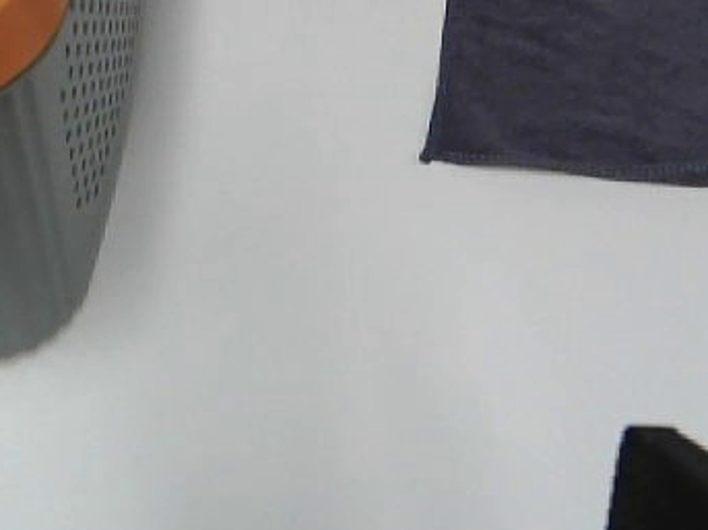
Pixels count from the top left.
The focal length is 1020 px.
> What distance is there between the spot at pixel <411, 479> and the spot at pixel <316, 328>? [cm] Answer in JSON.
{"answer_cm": 7.2}
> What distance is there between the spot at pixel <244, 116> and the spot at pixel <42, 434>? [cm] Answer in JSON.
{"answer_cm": 17.6}
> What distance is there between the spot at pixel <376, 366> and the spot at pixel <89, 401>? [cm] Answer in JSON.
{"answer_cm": 11.4}
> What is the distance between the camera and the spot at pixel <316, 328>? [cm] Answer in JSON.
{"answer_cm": 41.7}
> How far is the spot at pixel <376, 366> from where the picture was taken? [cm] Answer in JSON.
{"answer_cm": 41.1}
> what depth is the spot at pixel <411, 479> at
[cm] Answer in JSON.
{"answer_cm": 38.7}
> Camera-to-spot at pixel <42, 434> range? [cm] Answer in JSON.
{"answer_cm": 38.1}
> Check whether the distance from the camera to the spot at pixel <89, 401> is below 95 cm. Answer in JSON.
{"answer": true}
